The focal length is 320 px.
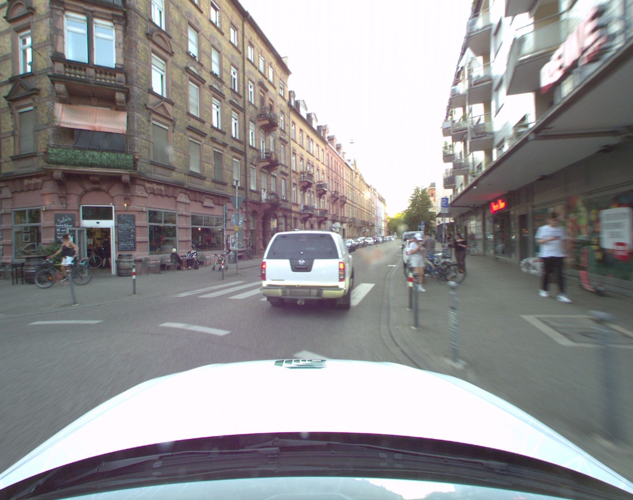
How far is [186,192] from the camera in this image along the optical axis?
1734 centimetres

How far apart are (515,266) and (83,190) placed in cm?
1868

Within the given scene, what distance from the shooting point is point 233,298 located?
8260 millimetres

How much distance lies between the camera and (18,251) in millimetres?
13565

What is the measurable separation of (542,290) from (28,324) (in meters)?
11.1

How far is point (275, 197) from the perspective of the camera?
88.2 feet

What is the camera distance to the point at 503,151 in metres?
8.83

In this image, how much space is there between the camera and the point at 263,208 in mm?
25870

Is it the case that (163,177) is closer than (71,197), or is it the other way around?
(71,197)

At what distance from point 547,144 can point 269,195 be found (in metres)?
22.1

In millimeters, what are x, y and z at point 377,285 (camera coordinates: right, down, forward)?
(1968, 1130, 10721)

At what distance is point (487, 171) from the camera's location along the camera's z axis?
11.5m

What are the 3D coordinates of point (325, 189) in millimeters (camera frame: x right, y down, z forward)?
(1015, -8033, 42620)

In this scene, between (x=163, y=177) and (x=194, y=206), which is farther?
(x=194, y=206)

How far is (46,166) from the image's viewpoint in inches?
492

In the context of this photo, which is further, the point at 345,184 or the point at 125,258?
the point at 345,184

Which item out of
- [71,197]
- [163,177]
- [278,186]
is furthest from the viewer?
[278,186]

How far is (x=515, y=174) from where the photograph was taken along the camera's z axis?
38.2 feet

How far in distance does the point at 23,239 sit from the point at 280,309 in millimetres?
14862

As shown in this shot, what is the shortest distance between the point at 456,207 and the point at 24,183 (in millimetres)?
26309

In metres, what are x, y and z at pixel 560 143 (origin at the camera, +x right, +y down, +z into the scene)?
(5.73, -2.49, 7.84)

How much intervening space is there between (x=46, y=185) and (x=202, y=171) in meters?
7.87

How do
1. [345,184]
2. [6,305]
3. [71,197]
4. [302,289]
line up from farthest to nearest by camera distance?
[345,184] > [71,197] > [6,305] > [302,289]
